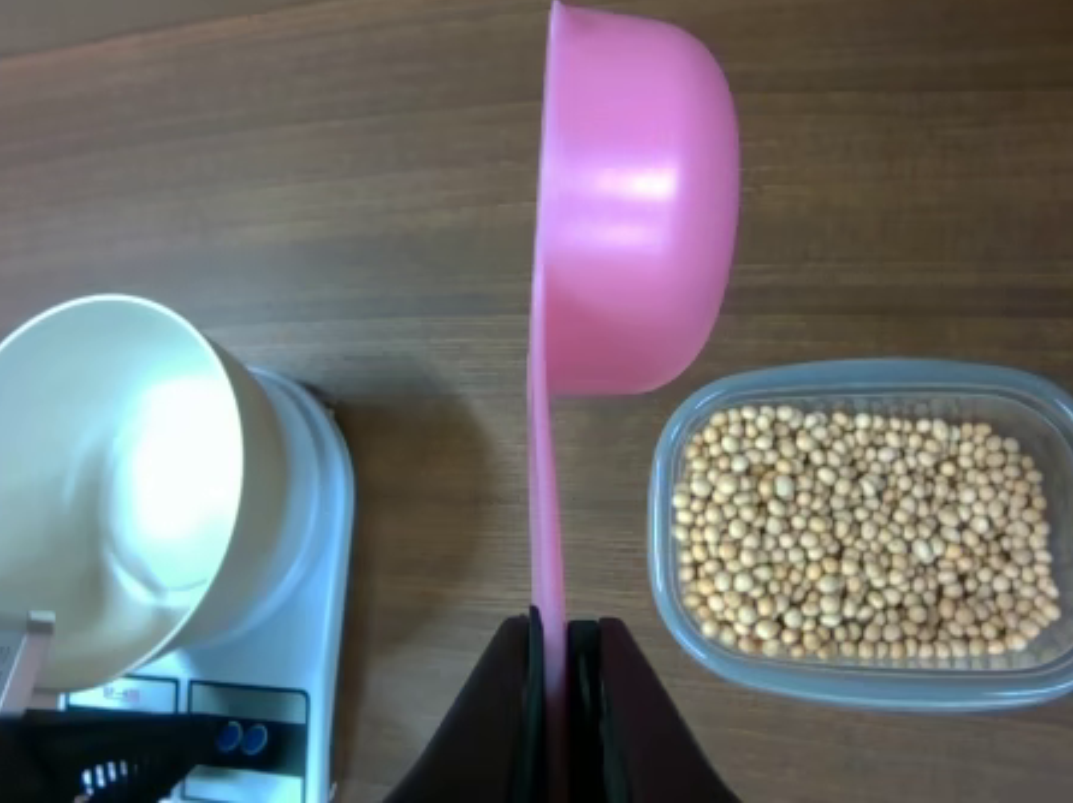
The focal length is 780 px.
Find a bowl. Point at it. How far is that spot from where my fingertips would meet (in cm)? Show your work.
Where the fingertips would meet: pixel (565, 655), depth ≈ 9.5 cm
Bowl: pixel (893, 385), depth ≈ 29.0 cm
Ahead = object depth - fingertip depth = 29.0 - 9.5 = 19.5 cm
Right of the fingertips ≈ 12.2 cm
Down from the fingertips ≈ -2.9 cm
Straight-line distance = √(ahead² + right² + down²) = √(19.5² + 12.2² + (-2.9)²) = 23.2 cm
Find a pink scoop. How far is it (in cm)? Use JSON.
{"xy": [641, 150], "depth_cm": 11.3}
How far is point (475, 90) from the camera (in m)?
0.464
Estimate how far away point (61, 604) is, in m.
0.363
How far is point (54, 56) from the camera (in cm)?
57.0
